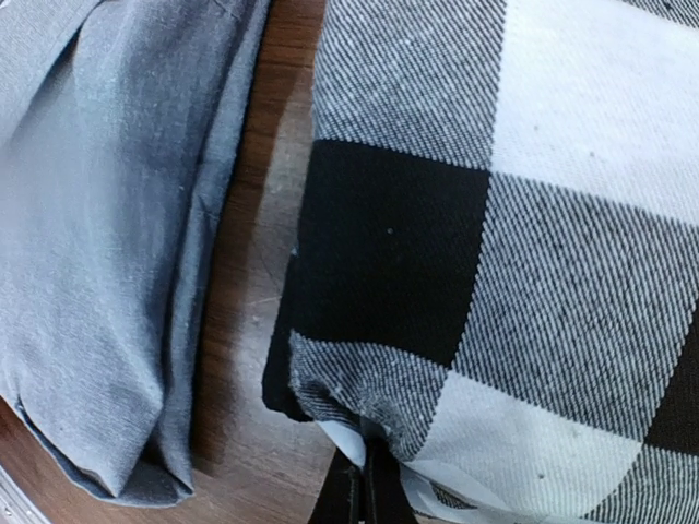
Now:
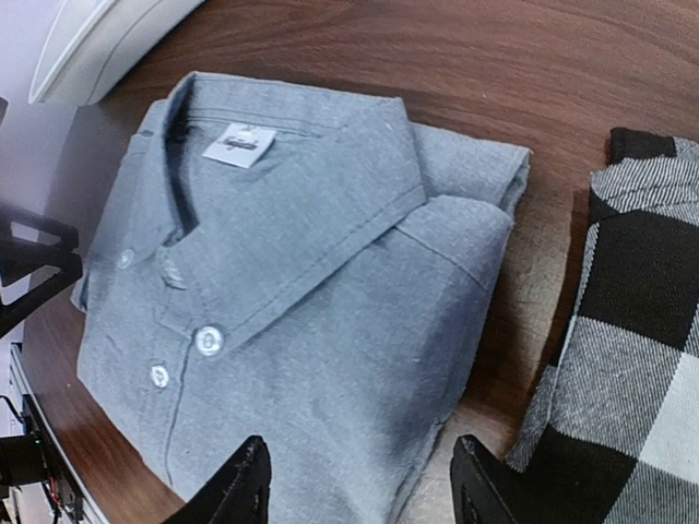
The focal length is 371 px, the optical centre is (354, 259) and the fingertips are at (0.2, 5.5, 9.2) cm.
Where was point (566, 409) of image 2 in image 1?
[327, 101]
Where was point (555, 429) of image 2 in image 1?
[317, 137]
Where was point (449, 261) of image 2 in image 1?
out of view
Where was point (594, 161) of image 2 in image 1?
out of view
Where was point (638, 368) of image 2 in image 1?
[441, 24]
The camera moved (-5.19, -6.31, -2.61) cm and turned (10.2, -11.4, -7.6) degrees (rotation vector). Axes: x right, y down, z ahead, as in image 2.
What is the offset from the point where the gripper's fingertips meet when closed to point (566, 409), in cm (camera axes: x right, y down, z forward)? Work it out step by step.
In image 1: (327, 101)
Lens distortion: too large to triangulate
Depth ≈ 9.0 cm
Right of the camera ≈ 6.2 cm
Down from the camera ≈ 4.4 cm
Offset = (right, down, depth) − fingertips = (6.2, 4.4, 9.0) − (0.2, 5.5, 9.2) = (6.0, -1.1, -0.2) cm
Between the fingers? no
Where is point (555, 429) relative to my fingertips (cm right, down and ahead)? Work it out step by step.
In image 1: (317, 137)
Lens distortion: too large to triangulate
Depth ≈ 9.2 cm
Right of the camera ≈ 6.0 cm
Down from the camera ≈ 5.1 cm
Offset = (right, down, depth) − fingertips = (6.0, 5.1, 9.2) − (0.2, 5.5, 9.2) = (5.8, -0.4, 0.0) cm
Between the fingers? no
